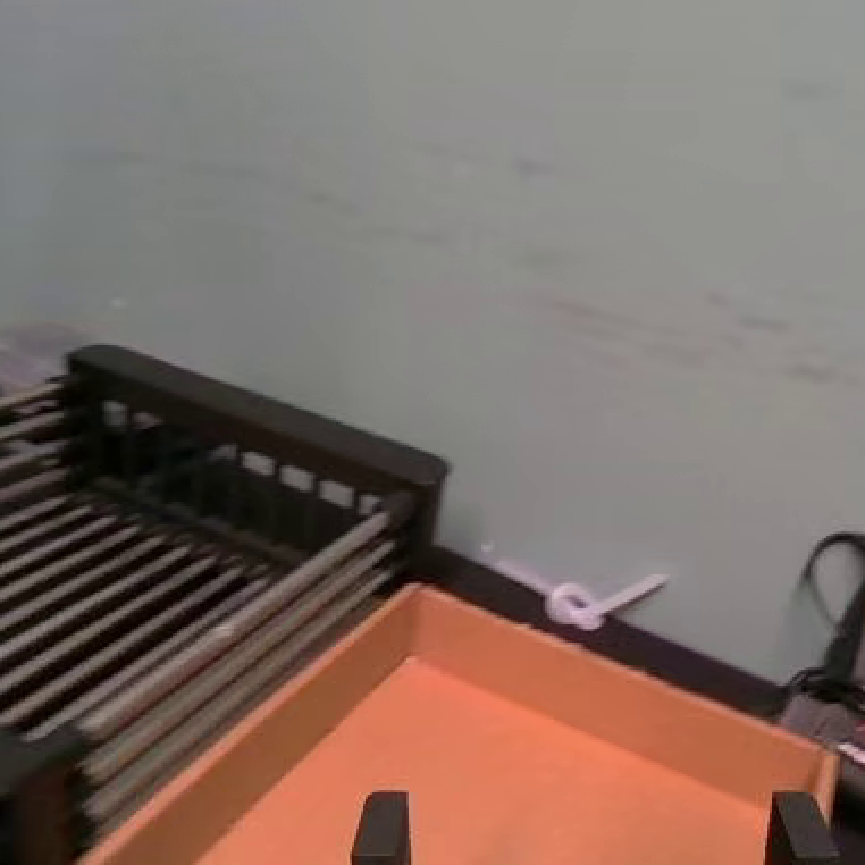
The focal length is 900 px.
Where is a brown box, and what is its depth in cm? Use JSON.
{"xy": [591, 800], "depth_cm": 36.9}
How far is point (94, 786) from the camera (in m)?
0.251
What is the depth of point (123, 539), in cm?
44.8
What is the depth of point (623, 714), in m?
0.396
